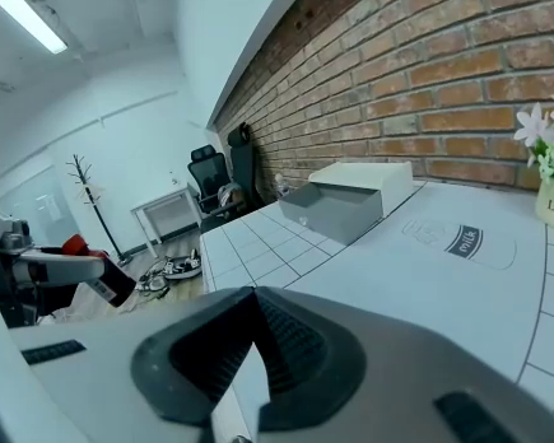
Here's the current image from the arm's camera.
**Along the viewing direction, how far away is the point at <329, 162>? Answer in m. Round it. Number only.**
0.81

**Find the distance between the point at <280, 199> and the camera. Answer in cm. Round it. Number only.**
53

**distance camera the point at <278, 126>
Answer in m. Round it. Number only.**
1.04

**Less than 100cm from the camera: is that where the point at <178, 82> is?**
no

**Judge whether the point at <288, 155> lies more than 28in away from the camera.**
yes

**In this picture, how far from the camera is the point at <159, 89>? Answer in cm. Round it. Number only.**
211

